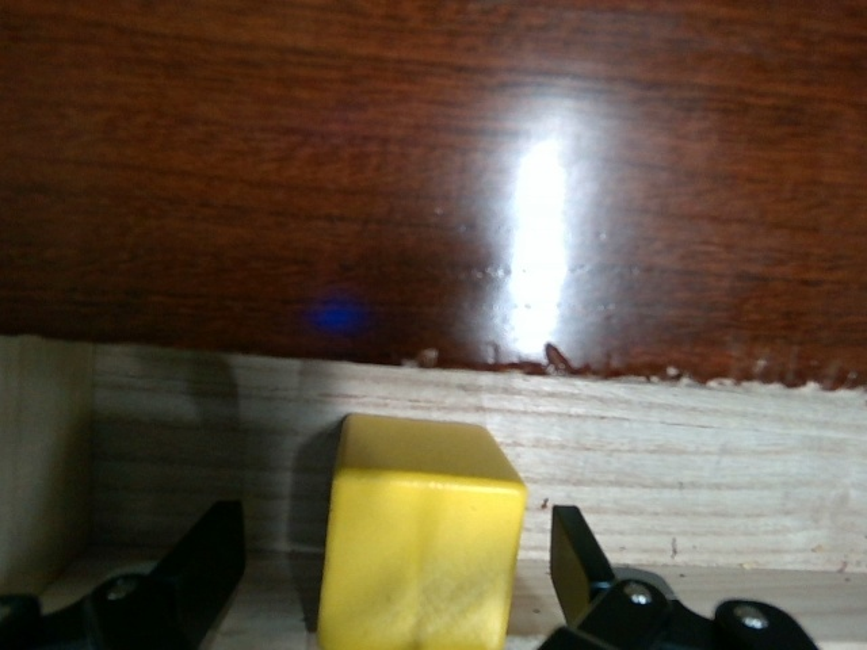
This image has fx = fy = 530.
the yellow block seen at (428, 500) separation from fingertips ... 3.9 cm
